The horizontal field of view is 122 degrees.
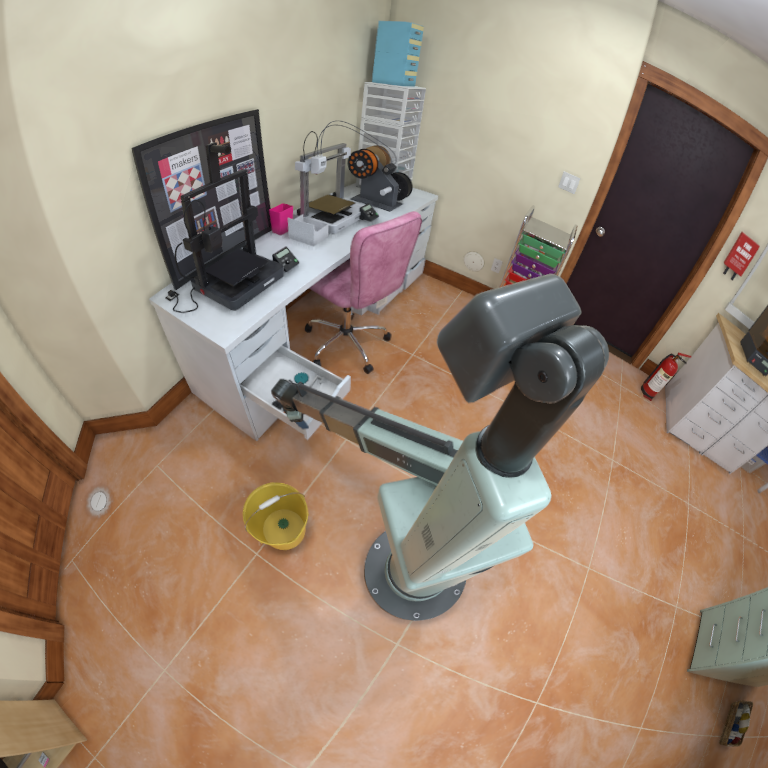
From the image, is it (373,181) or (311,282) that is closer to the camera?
(311,282)

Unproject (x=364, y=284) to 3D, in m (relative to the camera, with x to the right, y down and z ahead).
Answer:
(-0.093, -0.472, 1.662)

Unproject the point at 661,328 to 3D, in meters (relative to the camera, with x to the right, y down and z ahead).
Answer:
(2.214, -0.443, 2.251)

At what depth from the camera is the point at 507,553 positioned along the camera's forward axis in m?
0.786

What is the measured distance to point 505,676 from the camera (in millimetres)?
1200

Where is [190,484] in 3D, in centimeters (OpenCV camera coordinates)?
(-101.3, 52.6, 164.7)

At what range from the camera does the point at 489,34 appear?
1.414 meters

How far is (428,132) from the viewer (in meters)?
2.128

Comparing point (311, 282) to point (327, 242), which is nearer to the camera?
point (311, 282)

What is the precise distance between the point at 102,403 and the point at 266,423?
97.9cm

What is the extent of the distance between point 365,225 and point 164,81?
1.380 metres

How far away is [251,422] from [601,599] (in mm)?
2085

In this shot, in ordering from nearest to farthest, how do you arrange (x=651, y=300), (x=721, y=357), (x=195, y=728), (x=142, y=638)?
(x=195, y=728) < (x=142, y=638) < (x=721, y=357) < (x=651, y=300)

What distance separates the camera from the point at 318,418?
1070mm

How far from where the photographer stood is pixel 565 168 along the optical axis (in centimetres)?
182.9

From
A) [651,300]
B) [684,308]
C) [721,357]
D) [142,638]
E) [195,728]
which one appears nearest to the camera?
[195,728]

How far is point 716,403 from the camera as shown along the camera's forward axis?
1.778 m

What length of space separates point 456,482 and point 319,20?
2.298m

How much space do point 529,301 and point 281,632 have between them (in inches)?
64.24

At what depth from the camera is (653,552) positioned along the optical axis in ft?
5.228

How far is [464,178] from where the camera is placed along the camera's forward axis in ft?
7.399

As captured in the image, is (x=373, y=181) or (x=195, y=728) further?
(x=373, y=181)

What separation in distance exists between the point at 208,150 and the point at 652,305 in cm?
307.2
